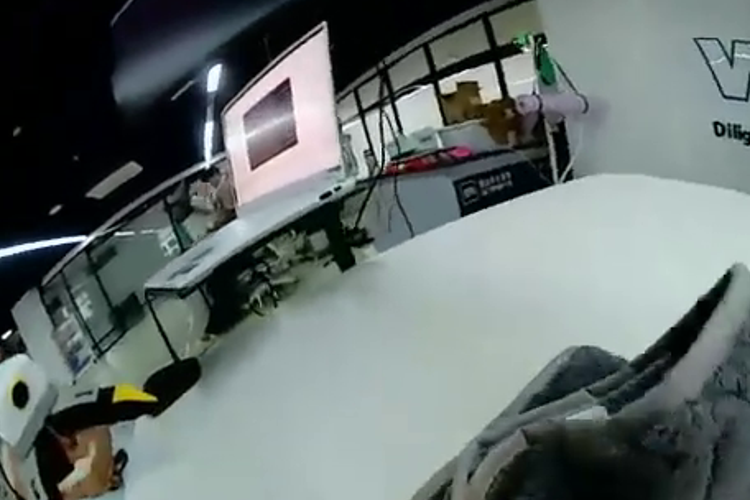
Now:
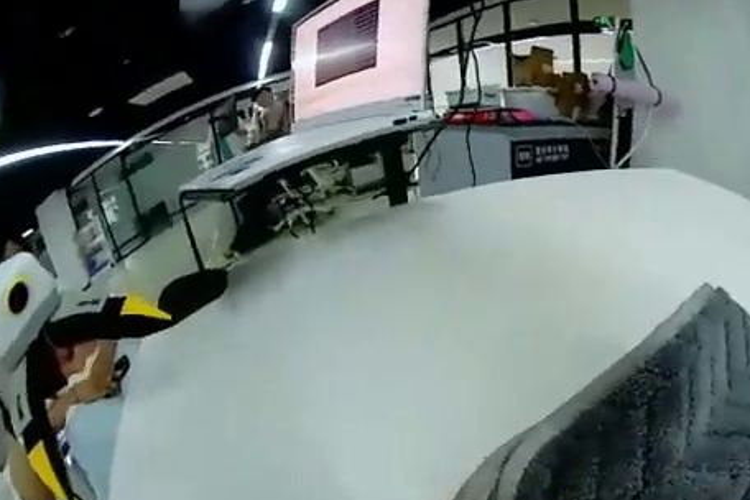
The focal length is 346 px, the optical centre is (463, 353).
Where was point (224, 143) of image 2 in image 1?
[182, 230]
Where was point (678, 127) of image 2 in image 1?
[610, 128]
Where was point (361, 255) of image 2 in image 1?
[316, 323]
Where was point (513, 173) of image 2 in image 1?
[462, 211]
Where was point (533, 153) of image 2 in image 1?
[478, 187]
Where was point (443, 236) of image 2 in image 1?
[387, 291]
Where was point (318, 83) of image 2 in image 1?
[252, 166]
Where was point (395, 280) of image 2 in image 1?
[347, 340]
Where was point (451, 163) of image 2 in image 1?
[401, 213]
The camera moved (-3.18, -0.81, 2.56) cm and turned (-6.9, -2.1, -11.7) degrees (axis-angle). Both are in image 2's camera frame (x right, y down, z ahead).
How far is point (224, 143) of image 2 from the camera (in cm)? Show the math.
Same point in image 1: (182, 230)
Lens distortion: too large to triangulate
Estimated depth ≈ 210.1 cm
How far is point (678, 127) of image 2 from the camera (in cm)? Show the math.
Same point in image 1: (610, 128)
Lens distortion: too large to triangulate
Estimated depth ≈ 163.5 cm
